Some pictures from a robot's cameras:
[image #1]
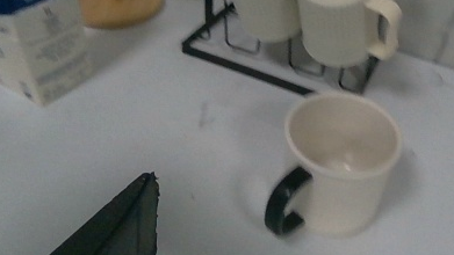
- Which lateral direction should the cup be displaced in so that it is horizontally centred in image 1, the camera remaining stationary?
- left
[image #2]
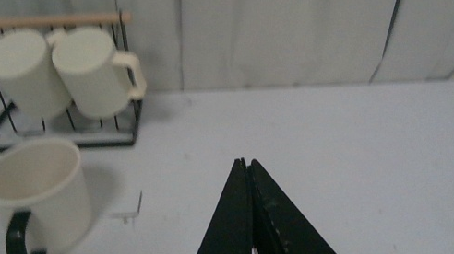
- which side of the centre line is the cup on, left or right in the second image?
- left
